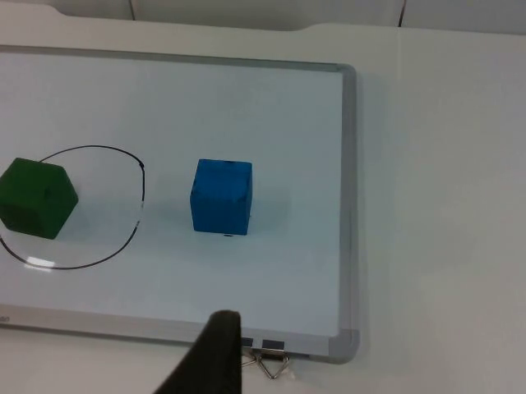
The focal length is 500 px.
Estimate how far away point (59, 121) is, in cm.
57.3
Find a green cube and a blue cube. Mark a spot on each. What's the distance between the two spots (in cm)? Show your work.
Green cube: pixel (39, 199), depth: about 43.2 cm
Blue cube: pixel (222, 190), depth: about 43.2 cm
Offset in the image plane: about 15.6 cm
Depth offset = 43.2 - 43.2 = 0.0 cm
Distance = sqrt(offset in the image plane^2 + depth offset^2) = sqrt(15.6^2 + 0.0^2) = 15.6 cm
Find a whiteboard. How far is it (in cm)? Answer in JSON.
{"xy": [159, 114], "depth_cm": 57.8}
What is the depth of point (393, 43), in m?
0.679
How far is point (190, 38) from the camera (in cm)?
69.3
